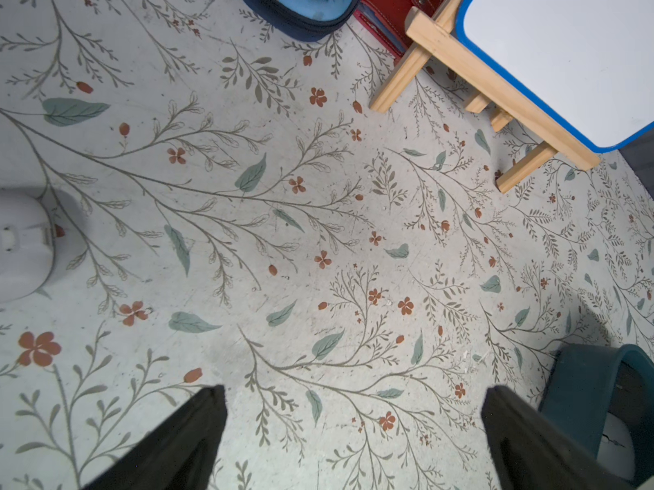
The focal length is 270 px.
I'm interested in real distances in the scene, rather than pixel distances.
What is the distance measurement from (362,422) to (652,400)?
1.275 ft

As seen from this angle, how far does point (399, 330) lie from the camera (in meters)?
0.25

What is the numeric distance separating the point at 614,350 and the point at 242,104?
43.8cm

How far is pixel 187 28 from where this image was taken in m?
0.22

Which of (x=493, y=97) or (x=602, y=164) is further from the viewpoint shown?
(x=602, y=164)

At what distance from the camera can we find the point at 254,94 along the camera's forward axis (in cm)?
22.8

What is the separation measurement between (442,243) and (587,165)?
0.15 m

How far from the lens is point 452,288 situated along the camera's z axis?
27.9 centimetres

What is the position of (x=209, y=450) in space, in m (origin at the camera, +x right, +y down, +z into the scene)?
(-0.037, 0.061, 0.091)

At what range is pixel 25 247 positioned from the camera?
0.503 feet

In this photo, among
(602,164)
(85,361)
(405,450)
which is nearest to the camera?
(85,361)

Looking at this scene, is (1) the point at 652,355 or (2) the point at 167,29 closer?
(2) the point at 167,29

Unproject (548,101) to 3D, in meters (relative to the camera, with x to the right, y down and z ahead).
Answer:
(0.193, -0.117, 0.223)

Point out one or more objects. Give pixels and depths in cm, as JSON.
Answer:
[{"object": "box", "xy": [587, 373], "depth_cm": 28.0}]

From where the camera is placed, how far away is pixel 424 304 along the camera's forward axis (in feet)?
0.87

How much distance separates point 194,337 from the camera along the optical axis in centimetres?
19.8

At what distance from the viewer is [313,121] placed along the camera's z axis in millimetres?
243

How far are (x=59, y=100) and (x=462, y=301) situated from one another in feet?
1.16
